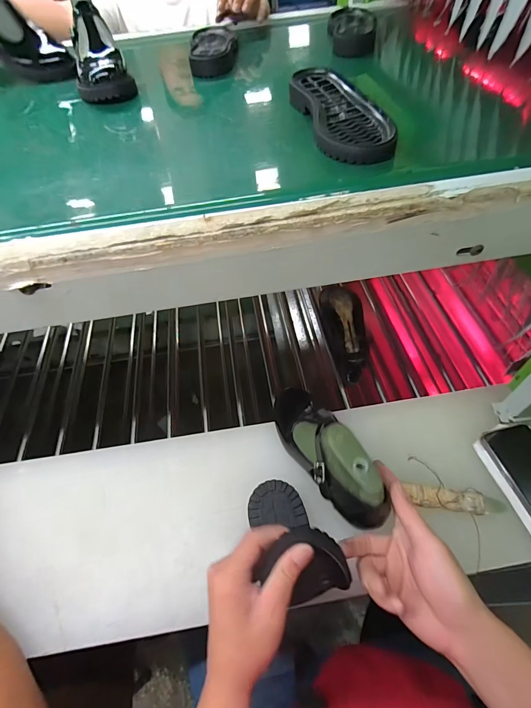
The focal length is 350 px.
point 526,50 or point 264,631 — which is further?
point 526,50

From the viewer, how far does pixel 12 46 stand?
0.65m

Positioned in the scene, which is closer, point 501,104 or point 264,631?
point 264,631

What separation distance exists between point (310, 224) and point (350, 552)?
0.33 metres

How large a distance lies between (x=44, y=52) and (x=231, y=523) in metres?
0.87

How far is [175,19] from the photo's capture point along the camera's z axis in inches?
41.57

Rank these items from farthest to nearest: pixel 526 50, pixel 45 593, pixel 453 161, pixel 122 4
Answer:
pixel 122 4, pixel 453 161, pixel 526 50, pixel 45 593

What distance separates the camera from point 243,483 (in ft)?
1.67

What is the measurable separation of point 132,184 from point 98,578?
47.6 centimetres

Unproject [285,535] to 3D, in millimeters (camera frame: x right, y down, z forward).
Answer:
(19, 180, 347)

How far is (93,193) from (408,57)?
752 millimetres

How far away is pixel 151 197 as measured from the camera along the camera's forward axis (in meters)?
0.38

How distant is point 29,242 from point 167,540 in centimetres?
38.7

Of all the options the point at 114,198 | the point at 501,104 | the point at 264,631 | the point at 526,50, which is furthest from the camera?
the point at 501,104

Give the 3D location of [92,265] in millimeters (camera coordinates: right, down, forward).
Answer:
(-159, -81, 322)

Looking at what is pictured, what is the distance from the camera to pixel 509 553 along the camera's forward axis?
0.45m

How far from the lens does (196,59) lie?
0.59 metres

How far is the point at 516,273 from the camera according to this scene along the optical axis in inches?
21.35

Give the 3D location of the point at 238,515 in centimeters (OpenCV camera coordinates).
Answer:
(-3.8, 22.1, 48.2)

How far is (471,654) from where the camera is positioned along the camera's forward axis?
0.31 m

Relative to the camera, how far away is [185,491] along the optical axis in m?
0.51

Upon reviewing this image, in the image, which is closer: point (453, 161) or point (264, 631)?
point (264, 631)

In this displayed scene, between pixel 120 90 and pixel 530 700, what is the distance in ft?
2.83
